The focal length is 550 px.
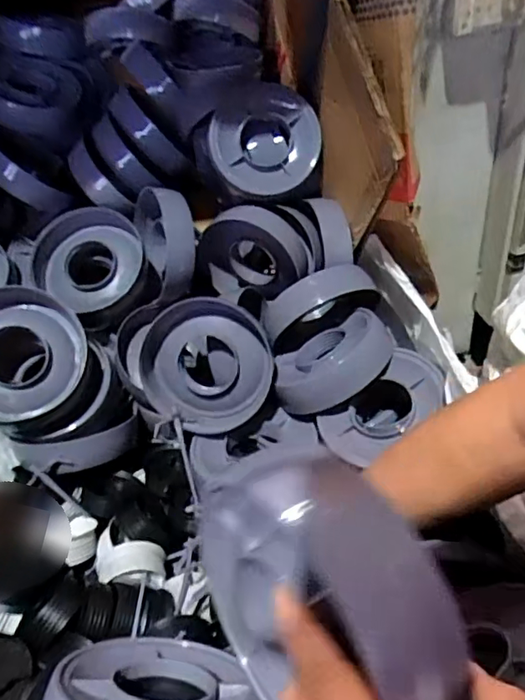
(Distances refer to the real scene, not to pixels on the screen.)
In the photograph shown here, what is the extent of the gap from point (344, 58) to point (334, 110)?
86 mm

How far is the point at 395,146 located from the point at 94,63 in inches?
21.48

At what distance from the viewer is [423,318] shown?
630 mm

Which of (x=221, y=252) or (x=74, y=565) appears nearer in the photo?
(x=74, y=565)

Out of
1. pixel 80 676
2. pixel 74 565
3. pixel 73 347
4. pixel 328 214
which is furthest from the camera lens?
pixel 328 214

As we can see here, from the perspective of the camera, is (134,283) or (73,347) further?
(134,283)

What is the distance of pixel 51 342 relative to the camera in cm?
65.7

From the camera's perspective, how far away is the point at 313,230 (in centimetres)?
76.9

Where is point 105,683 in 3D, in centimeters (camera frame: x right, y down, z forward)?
(-10.7, 22.9, 37.8)

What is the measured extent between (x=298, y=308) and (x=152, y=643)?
0.395m

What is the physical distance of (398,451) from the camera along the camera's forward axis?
39.3 cm

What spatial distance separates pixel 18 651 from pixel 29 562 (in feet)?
0.277

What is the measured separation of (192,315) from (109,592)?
1.000ft

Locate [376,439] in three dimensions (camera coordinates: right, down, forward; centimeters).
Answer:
(12.7, 10.0, 61.5)

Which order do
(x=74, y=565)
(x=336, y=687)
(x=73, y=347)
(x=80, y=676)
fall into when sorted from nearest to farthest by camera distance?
(x=336, y=687), (x=80, y=676), (x=74, y=565), (x=73, y=347)

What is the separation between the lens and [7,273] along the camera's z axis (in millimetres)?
823

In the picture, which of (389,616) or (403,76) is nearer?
(389,616)

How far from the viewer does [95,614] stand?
0.525 metres

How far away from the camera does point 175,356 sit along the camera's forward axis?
65.8 cm

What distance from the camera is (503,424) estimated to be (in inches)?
13.25

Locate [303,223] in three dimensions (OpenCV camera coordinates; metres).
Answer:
(0.056, -0.176, 0.769)

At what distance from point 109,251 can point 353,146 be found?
1.172 feet

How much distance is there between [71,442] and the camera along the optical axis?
0.634 meters
